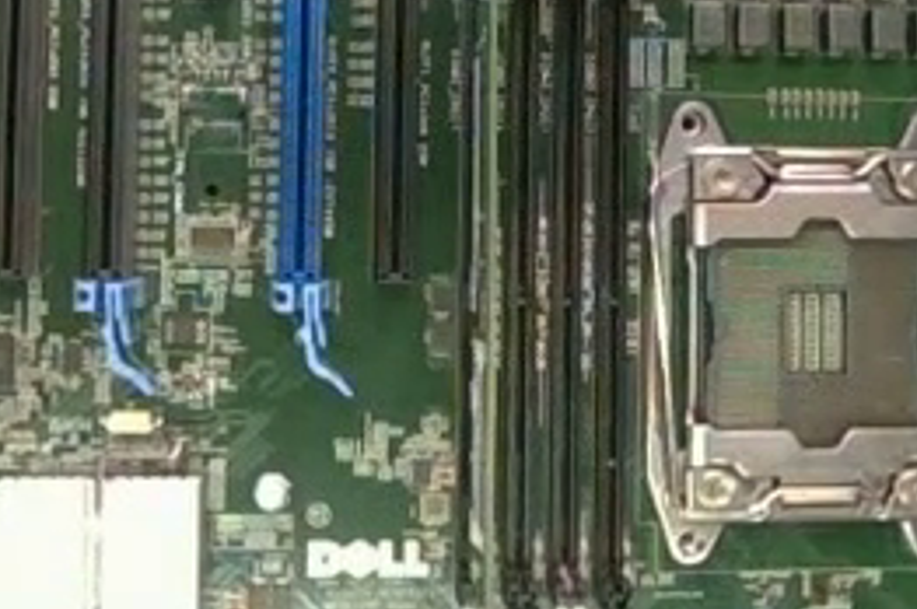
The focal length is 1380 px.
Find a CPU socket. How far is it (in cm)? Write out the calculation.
Location: (820, 390)
Edges: (817, 150), (822, 521)
Size in pixels = √((822 − 817)² + (521 − 150)²) = 371 px
Real size ≈ 8.3 cm
Distance from the camera = focal length × real size ÷ size in pixels = 1380 × 8.3 ÷ 371 = 30.9 cm
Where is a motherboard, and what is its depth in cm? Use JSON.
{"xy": [439, 169], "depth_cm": 30.8}
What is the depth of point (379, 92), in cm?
30.7
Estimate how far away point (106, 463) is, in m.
0.298
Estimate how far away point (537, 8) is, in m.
0.309
